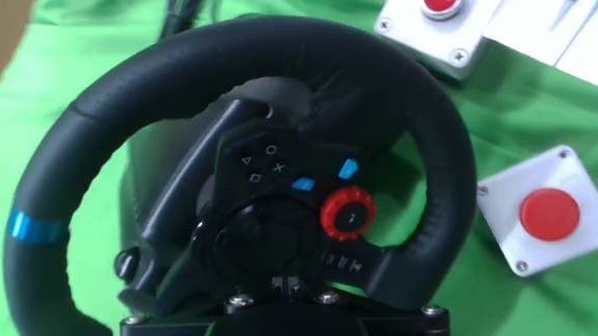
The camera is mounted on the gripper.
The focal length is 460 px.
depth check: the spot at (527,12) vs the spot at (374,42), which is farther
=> the spot at (527,12)
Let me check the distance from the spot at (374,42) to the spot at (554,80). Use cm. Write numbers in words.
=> twenty-two centimetres
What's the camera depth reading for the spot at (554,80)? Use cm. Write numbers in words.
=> thirty-eight centimetres
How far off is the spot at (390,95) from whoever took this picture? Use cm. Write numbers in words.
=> twenty-five centimetres
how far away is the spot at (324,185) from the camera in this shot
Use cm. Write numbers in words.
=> twenty-eight centimetres
